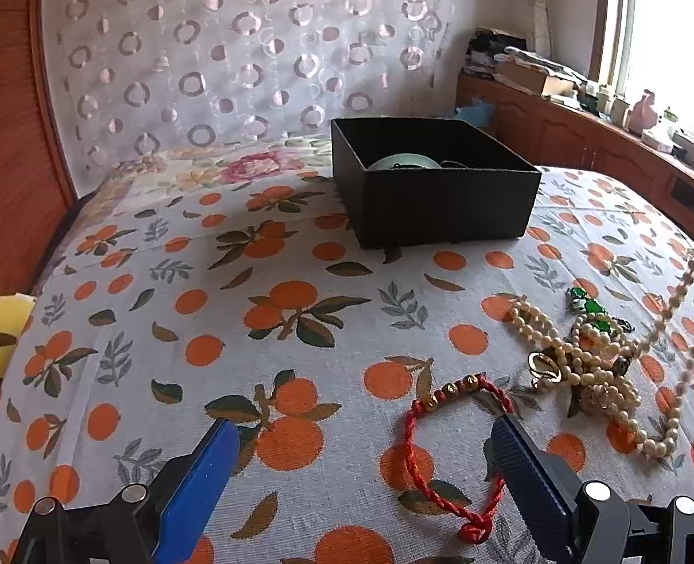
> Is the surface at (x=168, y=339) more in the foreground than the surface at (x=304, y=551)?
No
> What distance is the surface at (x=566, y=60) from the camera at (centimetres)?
148.8
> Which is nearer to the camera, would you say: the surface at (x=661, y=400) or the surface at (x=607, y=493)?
surface at (x=607, y=493)
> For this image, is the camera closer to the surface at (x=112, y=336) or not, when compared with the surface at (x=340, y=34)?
Yes
